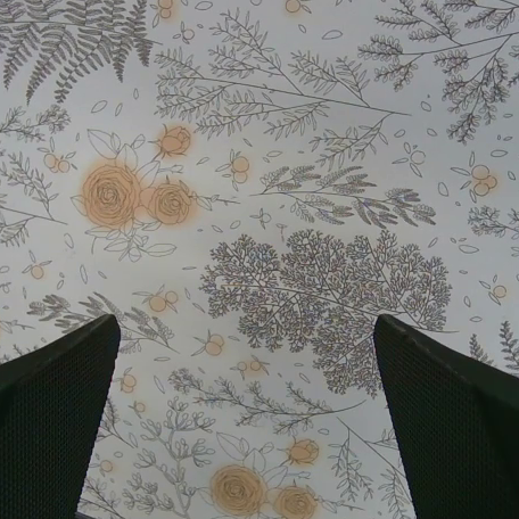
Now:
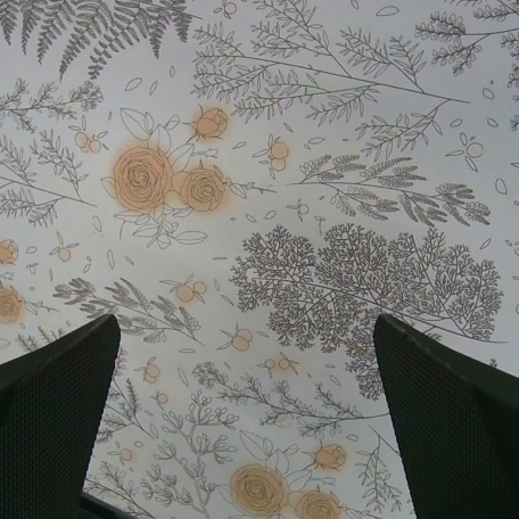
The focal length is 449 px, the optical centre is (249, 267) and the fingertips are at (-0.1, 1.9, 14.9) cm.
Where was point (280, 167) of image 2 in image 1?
[242, 180]
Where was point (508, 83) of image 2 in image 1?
[442, 97]
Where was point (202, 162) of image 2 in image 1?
[168, 177]
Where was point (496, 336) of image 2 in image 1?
[448, 326]
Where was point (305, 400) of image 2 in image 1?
[277, 398]
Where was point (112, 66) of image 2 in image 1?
[77, 90]
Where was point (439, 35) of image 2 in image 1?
[380, 55]
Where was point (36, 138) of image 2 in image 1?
[6, 160]
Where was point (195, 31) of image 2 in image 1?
[156, 55]
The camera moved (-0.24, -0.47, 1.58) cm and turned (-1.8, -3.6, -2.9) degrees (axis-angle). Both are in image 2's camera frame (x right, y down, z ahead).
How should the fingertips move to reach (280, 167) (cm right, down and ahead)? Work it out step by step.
Match in image 1: (242, 180)
Lens distortion: small
Corrected for the turn = (242, 180) rotated by (1.8, 3.6, 2.9) degrees = (275, 166)
Parallax in x = 275 - 280 = -5 px, too small to triangulate
Depth by eye: about 26.3 cm
Right of the camera = (x - centre x) * depth / focal length = (280 - 249) * 26.3 / 449 = 1.8 cm
Down from the camera = (y - centre y) * depth / focal length = (167 - 267) * 26.3 / 449 = -5.9 cm
Offset = (right, down, depth) - fingertips = (1.8, -5.9, 26.3) - (-0.1, 1.9, 14.9) = (1.9, -7.8, 11.4) cm
Between the fingers? no
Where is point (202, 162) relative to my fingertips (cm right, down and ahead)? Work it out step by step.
Match in image 1: (168, 177)
Lens distortion: small
Corrected for the turn = (168, 177) rotated by (1.8, 3.6, 2.9) degrees = (201, 160)
Parallax in y = 160 - 162 = -2 px, too small to triangulate
Depth by eye: about 27.3 cm
Right of the camera = (x - centre x) * depth / focal length = (202 - 249) * 27.3 / 449 = -2.9 cm
Down from the camera = (y - centre y) * depth / focal length = (162 - 267) * 27.3 / 449 = -6.4 cm
Offset = (right, down, depth) - fingertips = (-2.9, -6.4, 27.3) - (-0.1, 1.9, 14.9) = (-2.8, -8.3, 12.4) cm
Between the fingers? no
